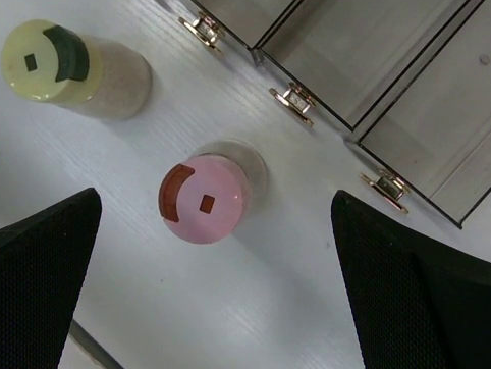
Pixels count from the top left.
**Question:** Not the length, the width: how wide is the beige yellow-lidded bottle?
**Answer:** 4.4 cm.

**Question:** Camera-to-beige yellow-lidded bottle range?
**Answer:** 24.6 cm.

